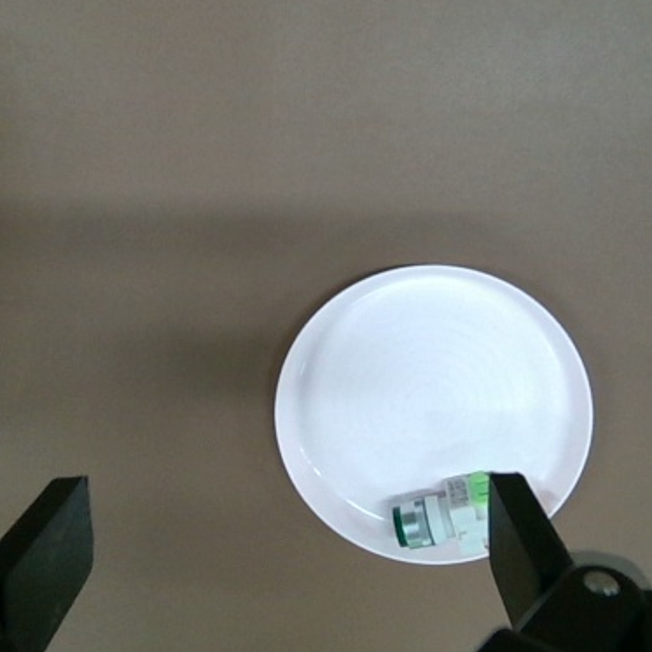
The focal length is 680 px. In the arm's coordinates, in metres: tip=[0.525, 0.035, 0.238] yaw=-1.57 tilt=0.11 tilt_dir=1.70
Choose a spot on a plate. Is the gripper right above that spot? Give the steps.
Plate: pixel (429, 374)
Spot straight below the gripper: (353, 293)
Error right in the image ~ 0.044 m
Error up in the image ~ -0.052 m
Image right, in the arm's axes = (cos(yaw), sin(yaw)) = (cos(-1.57), sin(-1.57)) = (0.001, -1.000)
Image up, in the arm's axes = (-sin(yaw), cos(yaw)) = (1.000, 0.001)
Move = error right * image right + error up * image up = 0.044 * (0.001, -1.000) + (-0.052) * (1.000, 0.001) = (-0.052, -0.044) m
Goal = tip + move = (0.525, 0.035) + (-0.052, -0.044) = (0.473, -0.009) m
Distance to move = sqrt((-0.052)**2 + (-0.044)**2) = 0.068 m
Lined up (within 0.02 m)? 0.068 >= 0.02, so no
